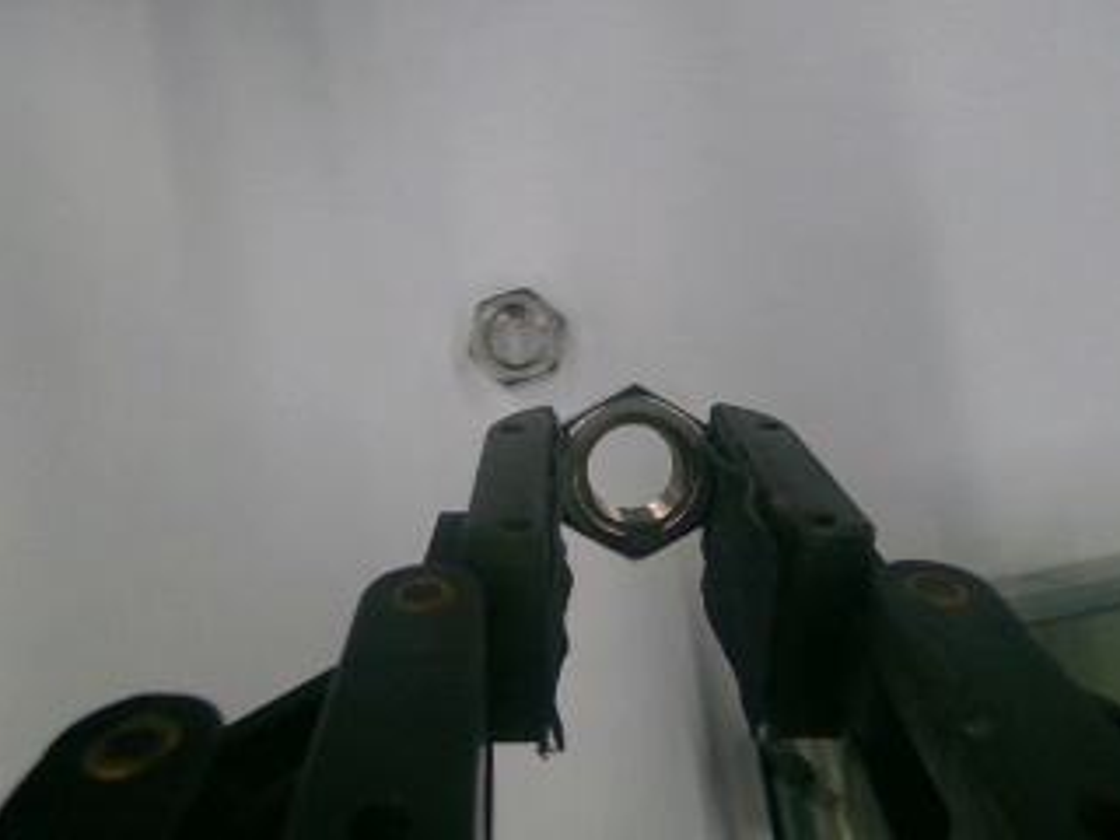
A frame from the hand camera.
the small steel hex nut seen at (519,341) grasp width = 2.1 centimeters
